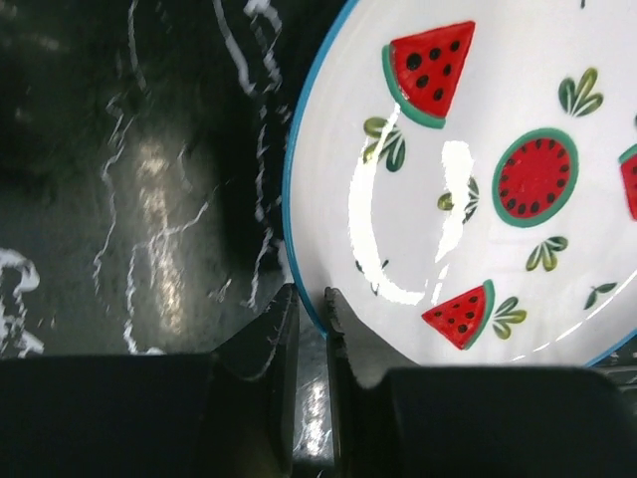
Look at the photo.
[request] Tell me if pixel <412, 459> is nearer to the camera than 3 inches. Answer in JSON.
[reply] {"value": true}
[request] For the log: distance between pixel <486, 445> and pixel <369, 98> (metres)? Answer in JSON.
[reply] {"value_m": 0.126}
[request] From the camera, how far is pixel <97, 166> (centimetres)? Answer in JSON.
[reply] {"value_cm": 13.3}
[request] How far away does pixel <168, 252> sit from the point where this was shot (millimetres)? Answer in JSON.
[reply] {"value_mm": 149}
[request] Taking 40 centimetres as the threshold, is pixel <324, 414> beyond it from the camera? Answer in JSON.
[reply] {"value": false}
